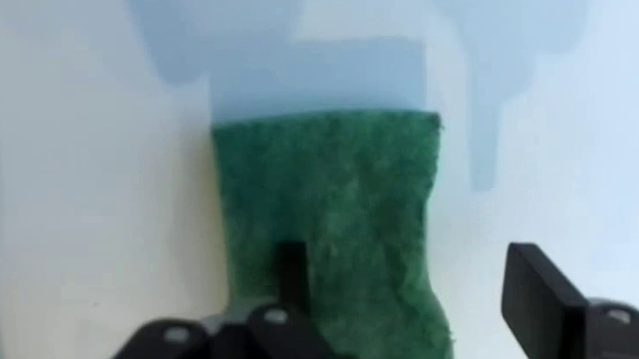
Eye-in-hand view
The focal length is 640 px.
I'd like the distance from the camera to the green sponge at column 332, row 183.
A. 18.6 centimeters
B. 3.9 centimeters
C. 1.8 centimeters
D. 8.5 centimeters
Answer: A
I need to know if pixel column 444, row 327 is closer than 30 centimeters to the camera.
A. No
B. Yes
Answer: B
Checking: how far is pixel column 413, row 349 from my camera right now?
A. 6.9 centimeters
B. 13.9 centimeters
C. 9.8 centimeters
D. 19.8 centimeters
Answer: D
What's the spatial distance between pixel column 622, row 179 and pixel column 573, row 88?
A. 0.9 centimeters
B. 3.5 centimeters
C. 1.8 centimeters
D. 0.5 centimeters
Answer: B
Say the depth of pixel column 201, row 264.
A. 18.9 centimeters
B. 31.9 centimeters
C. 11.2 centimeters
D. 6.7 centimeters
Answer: A
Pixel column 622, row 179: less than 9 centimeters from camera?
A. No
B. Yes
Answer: A
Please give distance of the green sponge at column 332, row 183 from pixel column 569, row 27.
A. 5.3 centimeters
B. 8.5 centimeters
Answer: B
